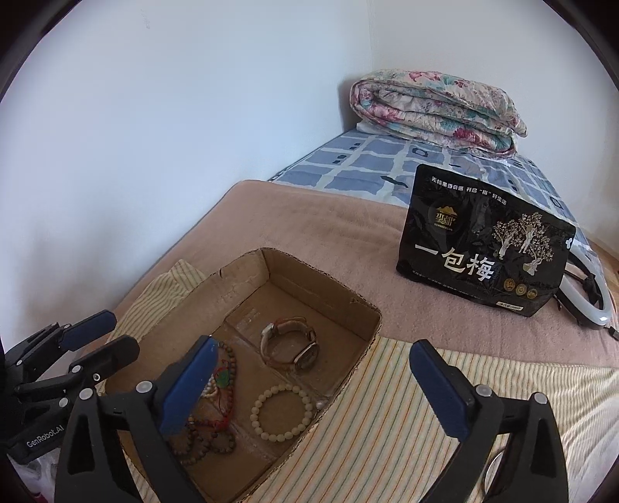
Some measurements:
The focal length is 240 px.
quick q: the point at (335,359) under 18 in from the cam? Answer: yep
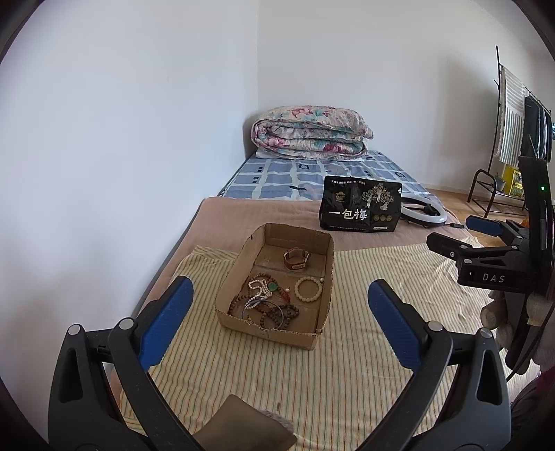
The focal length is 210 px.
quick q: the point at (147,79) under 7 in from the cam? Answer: nope
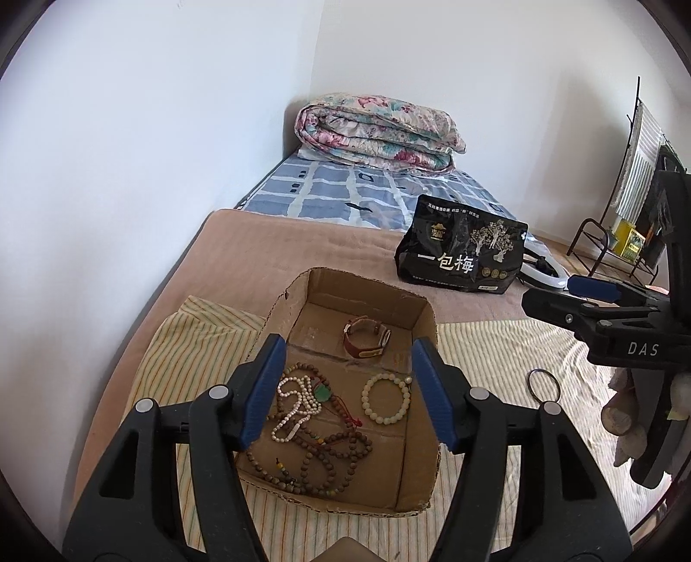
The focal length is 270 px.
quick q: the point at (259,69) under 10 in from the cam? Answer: nope
